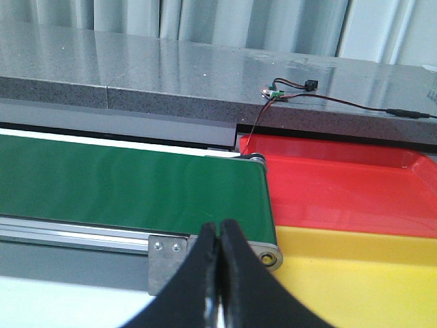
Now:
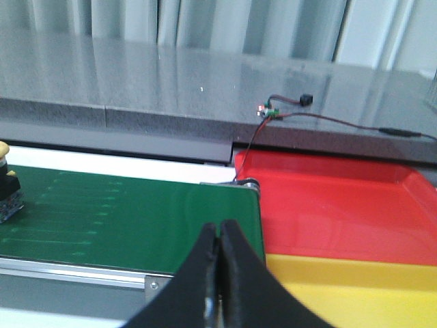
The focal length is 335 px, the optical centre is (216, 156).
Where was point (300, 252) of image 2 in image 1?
[308, 225]
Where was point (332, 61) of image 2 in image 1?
[335, 56]
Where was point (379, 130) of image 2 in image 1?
[387, 111]
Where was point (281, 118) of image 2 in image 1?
[286, 100]
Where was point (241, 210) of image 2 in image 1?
[247, 180]
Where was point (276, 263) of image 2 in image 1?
[286, 235]
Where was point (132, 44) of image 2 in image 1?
[134, 36]
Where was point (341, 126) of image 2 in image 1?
[348, 108]
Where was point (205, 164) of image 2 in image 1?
[209, 149]
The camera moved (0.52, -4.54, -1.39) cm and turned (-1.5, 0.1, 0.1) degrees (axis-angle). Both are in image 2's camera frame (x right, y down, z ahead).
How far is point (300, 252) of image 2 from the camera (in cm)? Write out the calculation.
Match in image 1: (308, 225)
Lens distortion: small
With the camera's turn undone = (308, 225) rotated by (1.5, -0.1, -0.1) degrees = (307, 216)
Disparity in y = 216 - 252 = -36 px
Pixels from centre = 216 - 156 = 60 px
Depth = (focal length * move down - pixels from centre * move ahead) / disparity = (335 * (-4.54) - 60 * (-1.39)) / (-36) = (-1520.9 - (-83.4)) / (-36) = -1437.5 / (-36) = 39.9 cm
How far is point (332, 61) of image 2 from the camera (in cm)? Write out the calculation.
Match in image 1: (335, 56)
Lens distortion: small
With the camera's turn undone = (335, 56) rotated by (1.5, -0.1, -0.1) degrees = (335, 46)
Disparity in y = 46 - 61 = -15 px
Pixels from centre = 46 - 156 = -110 px
Depth = (focal length * move down - pixels from centre * move ahead) / disparity = (335 * (-4.54) - (-110) * (-1.39)) / (-15) = (-1520.9 - 152.9) / (-15) = -1673.8 / (-15) = 111.6 cm
